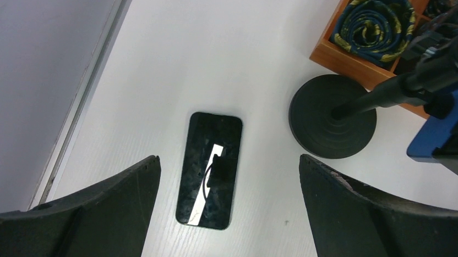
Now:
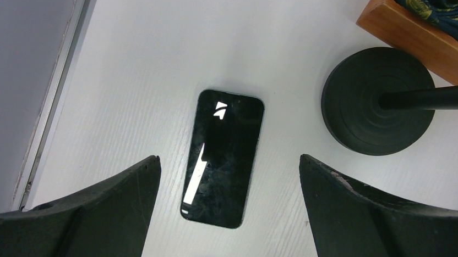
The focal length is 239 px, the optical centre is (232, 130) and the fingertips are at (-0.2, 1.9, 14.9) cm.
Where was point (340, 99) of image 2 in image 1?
[302, 114]
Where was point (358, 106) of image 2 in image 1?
[316, 118]
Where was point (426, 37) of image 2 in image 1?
[356, 64]
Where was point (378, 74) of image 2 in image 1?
[328, 93]
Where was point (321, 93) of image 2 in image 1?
[288, 110]
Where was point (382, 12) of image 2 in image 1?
[322, 49]
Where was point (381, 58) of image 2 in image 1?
[330, 82]
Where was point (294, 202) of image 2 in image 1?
[273, 205]
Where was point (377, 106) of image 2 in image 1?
[330, 118]
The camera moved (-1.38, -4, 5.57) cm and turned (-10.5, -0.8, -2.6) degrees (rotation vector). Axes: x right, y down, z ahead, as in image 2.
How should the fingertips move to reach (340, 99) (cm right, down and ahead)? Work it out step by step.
In image 1: (302, 114)
Lens distortion: small
With the camera's turn undone = (302, 114) rotated by (10.5, 0.8, 2.6) degrees = (309, 72)
Disparity in x = 309 - 340 = -31 px
Pixels from centre = 309 - 232 = 77 px
Depth = (focal length * move right - pixels from centre * move ahead) / disparity = (239 * (-1.38) - 77 * 5.57) / (-31) = (-329.82 - 428.89) / (-31) = -758.71 / (-31) = 24.5 cm
Right of the camera = (x - centre x) * depth / focal length = (340 - 232) * 24.5 / 239 = 11.1 cm
Down from the camera = (y - centre y) * depth / focal length = (99 - 130) * 24.5 / 239 = -3.2 cm
From the fingertips = (right, down, depth) - fingertips = (11.1, -3.2, 24.5) - (-0.2, 1.9, 14.9) = (11.3, -5.1, 9.6) cm
Would closing now pinch that exact spot? no
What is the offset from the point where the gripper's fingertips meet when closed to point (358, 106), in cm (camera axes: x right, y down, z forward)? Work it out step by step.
In image 1: (316, 118)
Lens distortion: small
With the camera's turn undone = (316, 118) rotated by (10.5, 0.8, 2.6) degrees = (323, 77)
Disparity in x = 323 - 358 = -35 px
Pixels from centre = 323 - 232 = 91 px
Depth = (focal length * move right - pixels from centre * move ahead) / disparity = (239 * (-1.38) - 91 * 5.57) / (-35) = (-329.82 - 506.87) / (-35) = -836.69 / (-35) = 23.9 cm
Right of the camera = (x - centre x) * depth / focal length = (358 - 232) * 23.9 / 239 = 12.6 cm
Down from the camera = (y - centre y) * depth / focal length = (106 - 130) * 23.9 / 239 = -2.4 cm
From the fingertips = (right, down, depth) - fingertips = (12.6, -2.4, 23.9) - (-0.2, 1.9, 14.9) = (12.8, -4.3, 9.0) cm
Would closing now pinch that exact spot? no
